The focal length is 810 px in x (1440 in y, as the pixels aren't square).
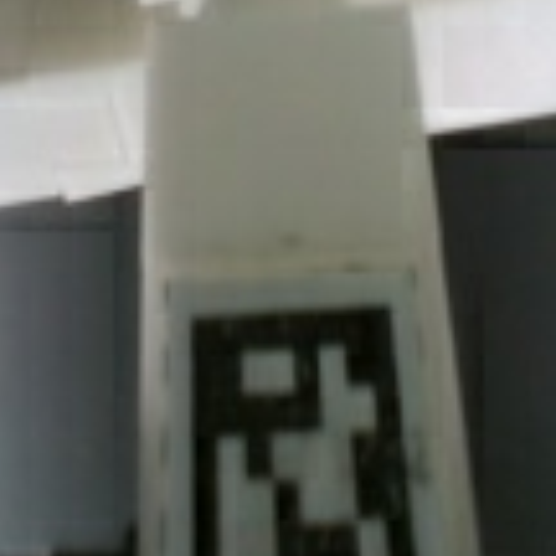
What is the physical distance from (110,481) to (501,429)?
0.133m

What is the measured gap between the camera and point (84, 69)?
15.7cm

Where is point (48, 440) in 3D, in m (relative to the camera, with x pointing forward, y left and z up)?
(0.275, 0.078, -0.031)

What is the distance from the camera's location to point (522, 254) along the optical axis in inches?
9.01

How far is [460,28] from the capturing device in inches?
5.94

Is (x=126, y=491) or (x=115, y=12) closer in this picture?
(x=115, y=12)

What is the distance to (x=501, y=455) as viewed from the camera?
0.278m

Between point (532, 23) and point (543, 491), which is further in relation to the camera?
point (543, 491)

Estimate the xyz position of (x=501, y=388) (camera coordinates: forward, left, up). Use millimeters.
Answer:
(260, -70, -19)

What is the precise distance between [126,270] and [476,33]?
11.7 centimetres

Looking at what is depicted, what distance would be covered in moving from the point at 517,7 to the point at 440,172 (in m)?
0.066

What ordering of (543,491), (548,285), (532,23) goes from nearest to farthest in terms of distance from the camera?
(532,23)
(548,285)
(543,491)

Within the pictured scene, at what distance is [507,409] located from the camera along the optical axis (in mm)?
264

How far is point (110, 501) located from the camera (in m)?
0.293

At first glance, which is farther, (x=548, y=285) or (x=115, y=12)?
(x=548, y=285)

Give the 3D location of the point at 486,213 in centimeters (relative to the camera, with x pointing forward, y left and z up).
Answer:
(22.1, -5.6, 1.0)

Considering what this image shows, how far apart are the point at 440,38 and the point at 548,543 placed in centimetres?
18.4

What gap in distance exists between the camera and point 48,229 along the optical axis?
0.224m

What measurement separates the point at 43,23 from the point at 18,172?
1.8 cm

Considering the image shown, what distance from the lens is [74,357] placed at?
0.252m

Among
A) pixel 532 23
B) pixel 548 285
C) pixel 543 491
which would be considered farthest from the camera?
pixel 543 491

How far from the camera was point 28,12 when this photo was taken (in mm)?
164

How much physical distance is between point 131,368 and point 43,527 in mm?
72
